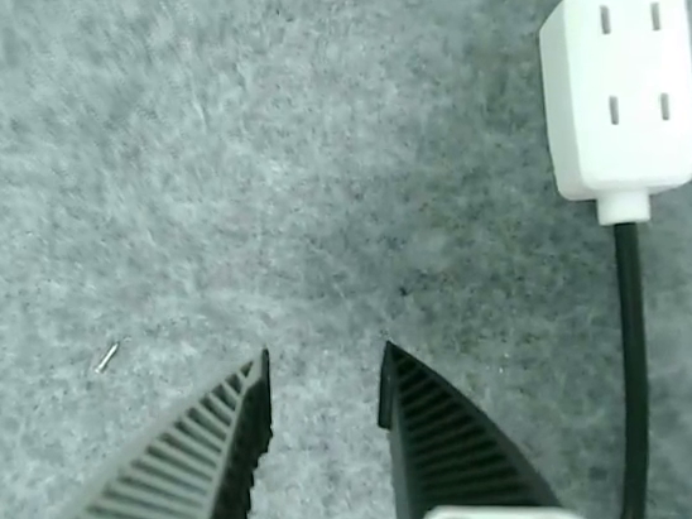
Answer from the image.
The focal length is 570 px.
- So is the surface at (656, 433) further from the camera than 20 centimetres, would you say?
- No
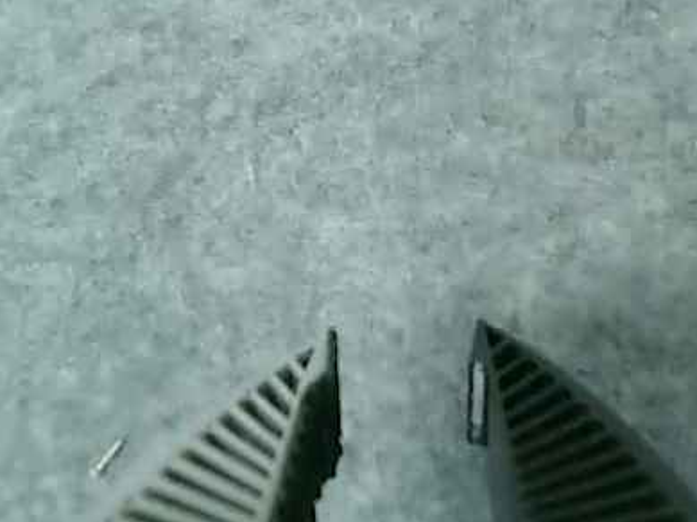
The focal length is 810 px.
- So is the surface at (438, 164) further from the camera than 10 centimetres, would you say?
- Yes
